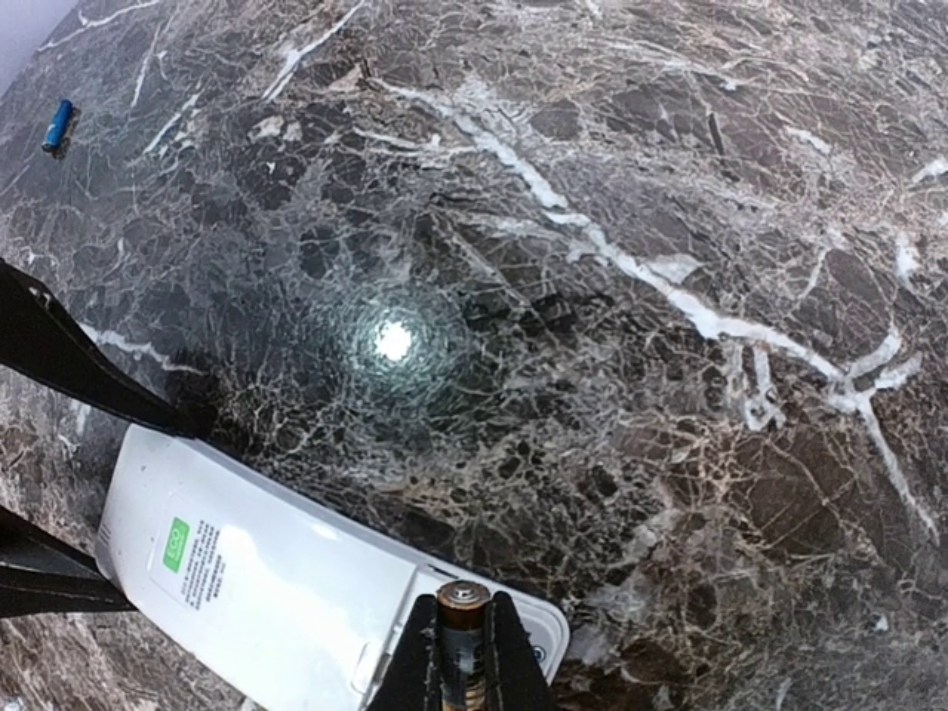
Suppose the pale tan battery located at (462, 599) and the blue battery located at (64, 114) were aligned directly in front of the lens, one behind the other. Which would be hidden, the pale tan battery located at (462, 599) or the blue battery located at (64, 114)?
the blue battery
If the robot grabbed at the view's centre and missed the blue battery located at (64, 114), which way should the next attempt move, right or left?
left
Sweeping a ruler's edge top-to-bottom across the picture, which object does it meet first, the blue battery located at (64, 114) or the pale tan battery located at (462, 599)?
the blue battery
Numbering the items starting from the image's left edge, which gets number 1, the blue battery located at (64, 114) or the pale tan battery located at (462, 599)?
the blue battery
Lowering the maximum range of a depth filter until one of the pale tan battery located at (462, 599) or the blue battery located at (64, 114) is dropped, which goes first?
the blue battery
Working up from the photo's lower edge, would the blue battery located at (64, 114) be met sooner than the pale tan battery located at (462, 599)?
no
